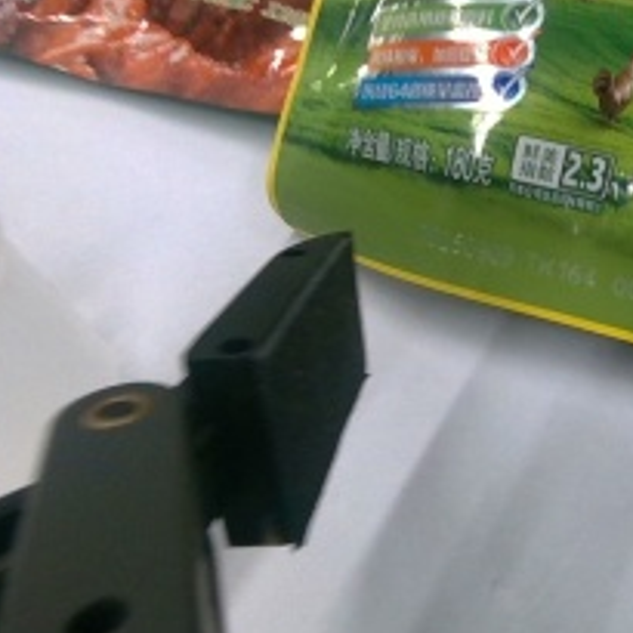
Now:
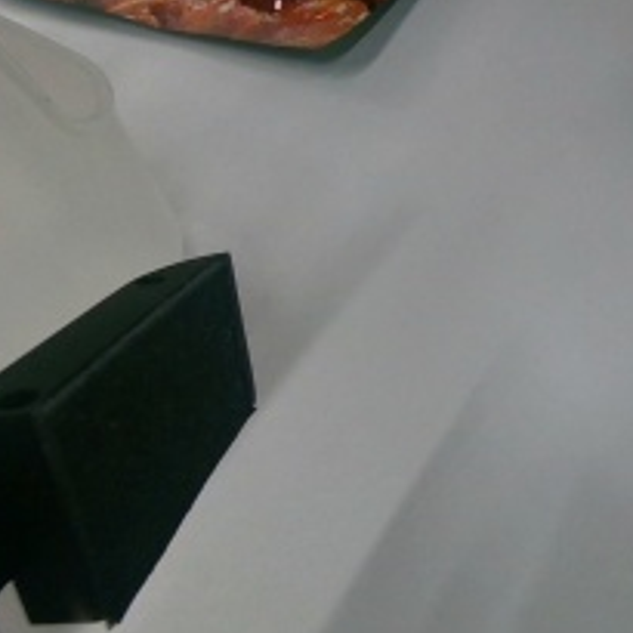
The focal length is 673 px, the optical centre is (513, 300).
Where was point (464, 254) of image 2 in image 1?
[475, 385]
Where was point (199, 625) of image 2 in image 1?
out of view
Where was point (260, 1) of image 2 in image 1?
[218, 49]
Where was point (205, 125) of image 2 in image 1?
[153, 207]
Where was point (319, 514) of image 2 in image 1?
out of view
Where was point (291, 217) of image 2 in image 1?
hidden
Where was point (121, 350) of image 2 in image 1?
on the gripper
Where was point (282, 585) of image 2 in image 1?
out of view
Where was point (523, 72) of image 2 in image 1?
hidden
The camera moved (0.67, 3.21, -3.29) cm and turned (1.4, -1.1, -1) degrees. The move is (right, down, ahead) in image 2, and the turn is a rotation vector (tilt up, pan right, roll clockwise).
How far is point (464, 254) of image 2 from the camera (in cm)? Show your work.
Match in image 1: (475, 385)
Lens distortion: small
Corrected for the turn = (475, 385) rotated by (-1.4, 1.1, 1) degrees = (486, 401)
Shift in y = 401 - 254 = 147 px
Pixels from centre = 401 - 300 = 101 px
Depth = (focal length * move down - pixels from centre * move ahead) / shift = (673 * 3.21 - 101 * (-3.29)) / 147 = (2160.33 - (-332.29)) / 147 = 2492.62 / 147 = 17.0 cm
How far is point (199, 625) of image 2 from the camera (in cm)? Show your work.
Match in image 1: out of view, so can't triangulate
Estimated depth: about 12.6 cm
